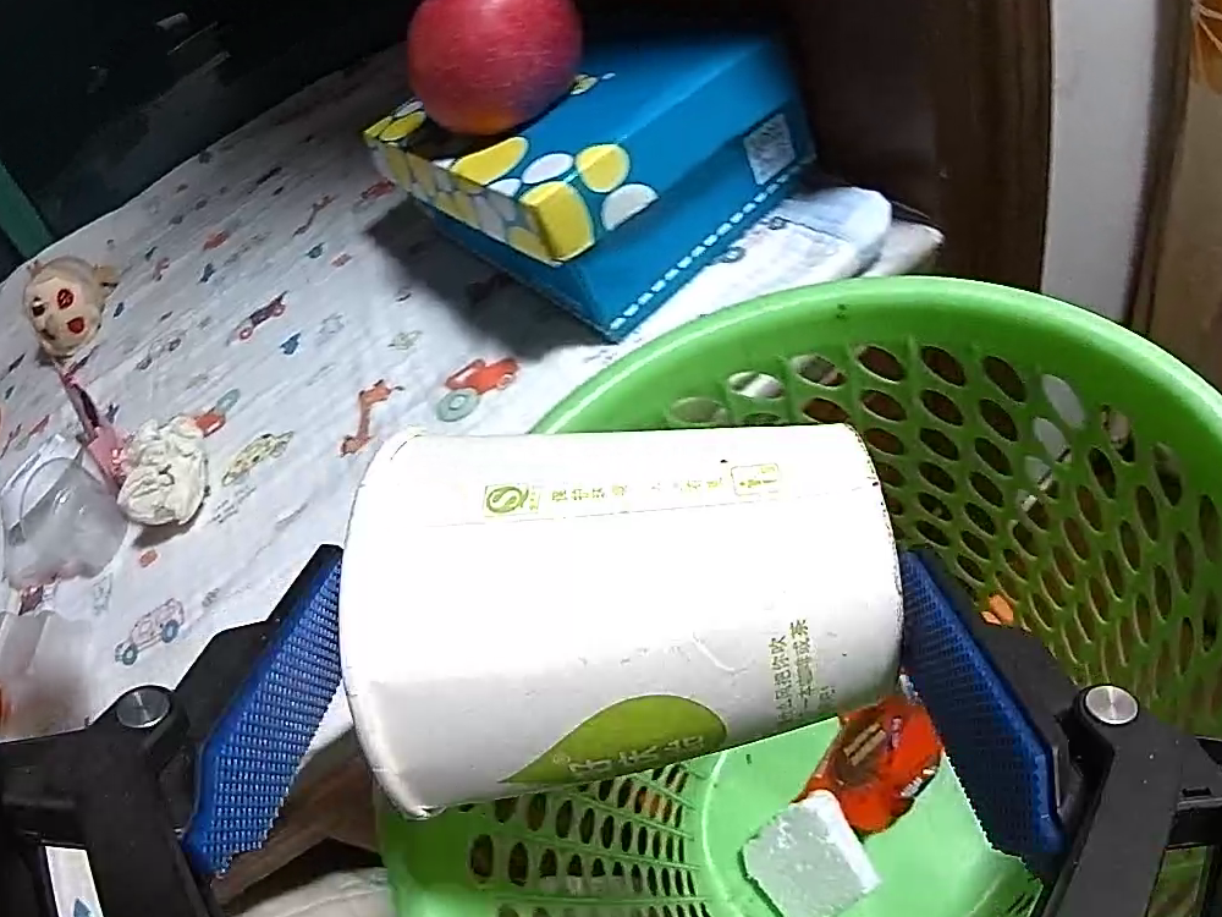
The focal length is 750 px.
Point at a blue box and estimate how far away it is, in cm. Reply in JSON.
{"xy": [672, 137], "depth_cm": 31.5}
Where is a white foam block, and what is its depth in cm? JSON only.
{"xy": [808, 866], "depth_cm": 28.8}
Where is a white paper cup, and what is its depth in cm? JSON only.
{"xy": [577, 605], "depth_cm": 10.0}
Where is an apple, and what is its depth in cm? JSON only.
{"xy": [496, 38], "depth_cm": 31.3}
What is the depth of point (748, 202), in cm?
36.6
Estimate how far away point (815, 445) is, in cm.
12.1
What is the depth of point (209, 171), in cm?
76.7
